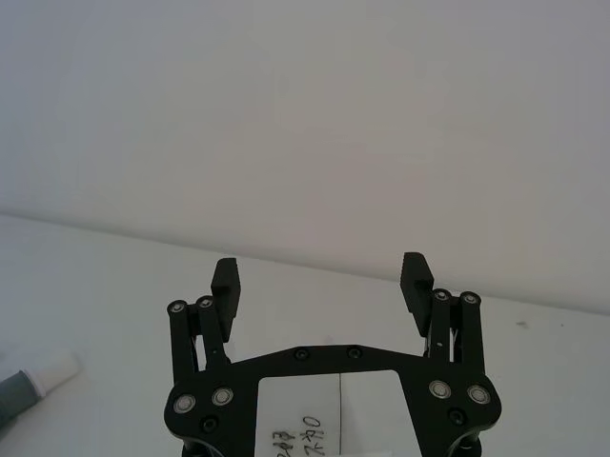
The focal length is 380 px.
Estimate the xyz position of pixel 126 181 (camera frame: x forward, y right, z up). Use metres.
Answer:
(0.584, -0.276, 0.074)

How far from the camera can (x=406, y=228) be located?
51.3cm

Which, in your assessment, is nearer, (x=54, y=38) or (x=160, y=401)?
(x=160, y=401)

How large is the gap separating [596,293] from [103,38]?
0.723m

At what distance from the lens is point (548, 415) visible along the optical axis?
343 millimetres

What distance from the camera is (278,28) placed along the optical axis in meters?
0.420

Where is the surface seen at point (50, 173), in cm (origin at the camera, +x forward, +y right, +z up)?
(61.3, -41.5, 9.1)

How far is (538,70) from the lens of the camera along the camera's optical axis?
15.33 inches

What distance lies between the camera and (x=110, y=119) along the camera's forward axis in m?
0.532

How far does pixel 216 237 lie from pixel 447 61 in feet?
1.317

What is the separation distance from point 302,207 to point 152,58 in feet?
0.893

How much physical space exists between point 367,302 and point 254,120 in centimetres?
27.4

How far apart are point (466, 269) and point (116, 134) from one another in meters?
0.538

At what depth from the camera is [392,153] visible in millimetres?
464

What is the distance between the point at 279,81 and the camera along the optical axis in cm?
45.0

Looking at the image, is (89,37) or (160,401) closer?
(160,401)

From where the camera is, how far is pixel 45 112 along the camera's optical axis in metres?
0.553

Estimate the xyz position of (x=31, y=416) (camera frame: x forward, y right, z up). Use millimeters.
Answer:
(331, -241, -167)

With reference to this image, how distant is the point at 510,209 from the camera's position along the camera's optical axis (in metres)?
0.467

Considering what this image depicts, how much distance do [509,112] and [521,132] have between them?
0.028 meters
